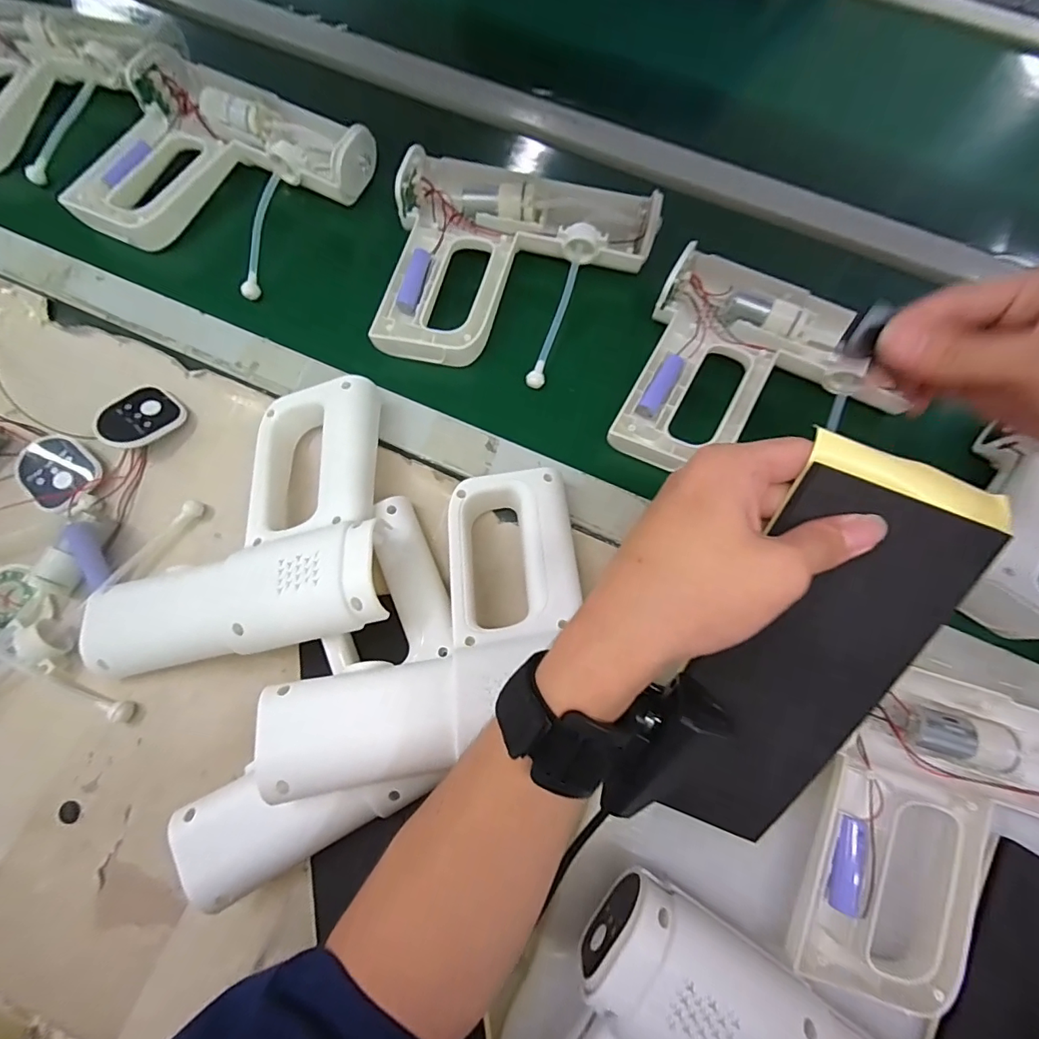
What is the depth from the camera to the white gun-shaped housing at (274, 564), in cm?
33.8
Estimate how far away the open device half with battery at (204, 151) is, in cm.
43.6
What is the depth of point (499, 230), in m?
0.39
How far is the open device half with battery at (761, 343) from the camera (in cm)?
38.3
